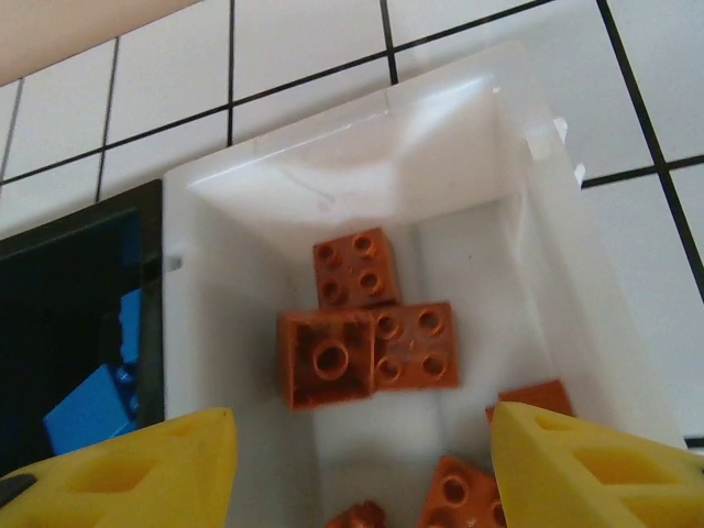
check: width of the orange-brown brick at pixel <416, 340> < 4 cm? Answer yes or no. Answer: yes
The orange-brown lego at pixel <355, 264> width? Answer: 3.2 cm
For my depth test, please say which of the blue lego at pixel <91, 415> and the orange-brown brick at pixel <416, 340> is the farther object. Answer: the blue lego
